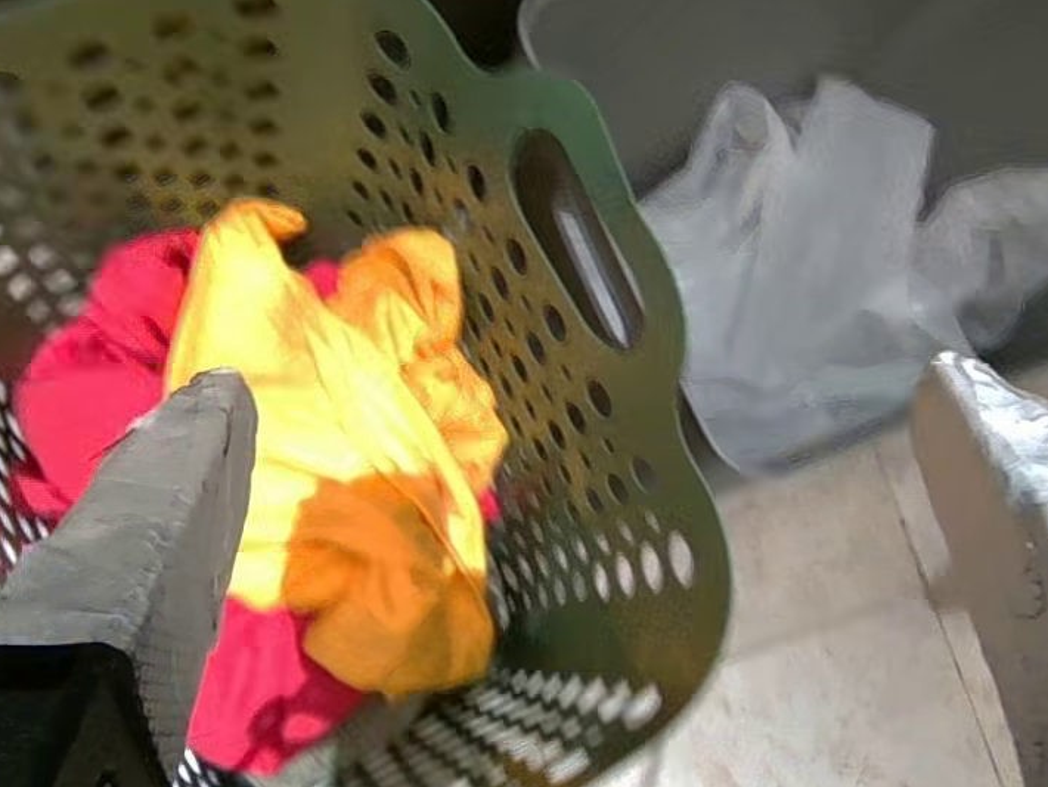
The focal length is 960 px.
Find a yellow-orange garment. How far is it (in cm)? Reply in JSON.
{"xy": [381, 439], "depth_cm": 50.4}
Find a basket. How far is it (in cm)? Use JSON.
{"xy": [238, 70], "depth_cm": 47.4}
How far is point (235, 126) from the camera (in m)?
0.512
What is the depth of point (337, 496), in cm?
48.9
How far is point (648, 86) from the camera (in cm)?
55.6
